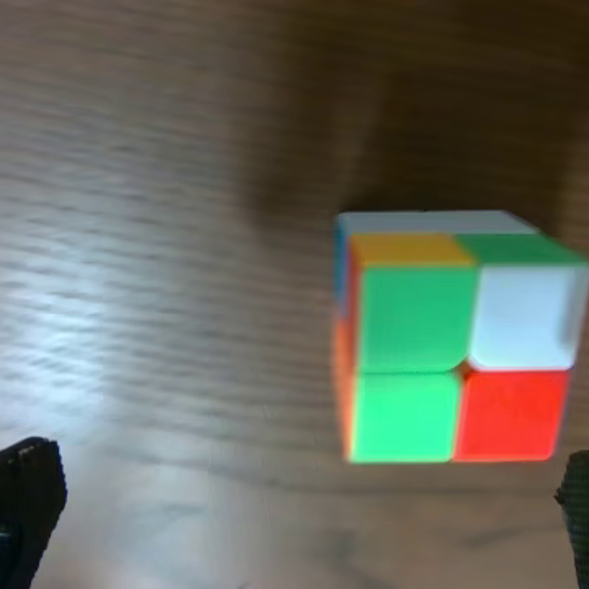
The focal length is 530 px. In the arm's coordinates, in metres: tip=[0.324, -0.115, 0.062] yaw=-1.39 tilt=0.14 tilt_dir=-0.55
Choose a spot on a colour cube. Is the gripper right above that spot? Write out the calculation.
Colour cube: at (463, 293)
Where the gripper would land: (286, 325)
Gap right in the picture: about 0.035 m
Gap up in the picture: about 0.028 m
Picture right, in the arm's axes = (cos(yaw), sin(yaw)) = (cos(-1.39), sin(-1.39)) = (0.180, -0.984)
Picture up, in the arm's axes = (-sin(yaw), cos(yaw)) = (0.984, 0.180)
Move = gap right * picture right + gap up * picture up = 0.035 * (0.180, -0.984) + 0.028 * (0.984, 0.180) = (0.034, -0.029) m
Goal = tip + move = (0.324, -0.115) + (0.034, -0.029) = (0.358, -0.144) m
Distance to move = sqrt(0.034^2 + (-0.029)^2) = 0.045 m
Lined up (within 0.02 m)? 0.045 >= 0.02, so no
